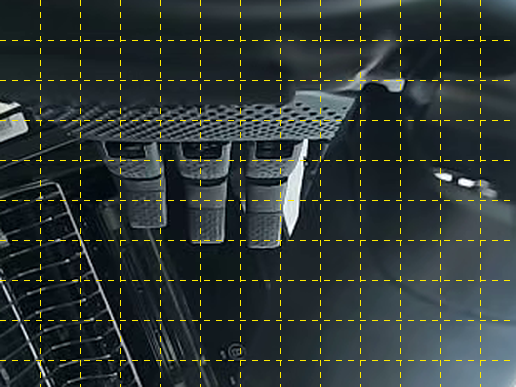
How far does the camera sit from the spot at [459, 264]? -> 64 millimeters
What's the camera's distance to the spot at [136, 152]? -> 138 millimeters
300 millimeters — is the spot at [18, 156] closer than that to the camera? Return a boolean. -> false
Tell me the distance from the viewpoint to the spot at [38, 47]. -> 61 millimeters
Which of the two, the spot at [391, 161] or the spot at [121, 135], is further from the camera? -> the spot at [121, 135]
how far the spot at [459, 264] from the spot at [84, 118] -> 74 millimeters
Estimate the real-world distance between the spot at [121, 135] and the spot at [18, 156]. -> 344 millimeters
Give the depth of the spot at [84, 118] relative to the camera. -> 96 millimeters
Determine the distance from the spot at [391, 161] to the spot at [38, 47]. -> 48 millimeters
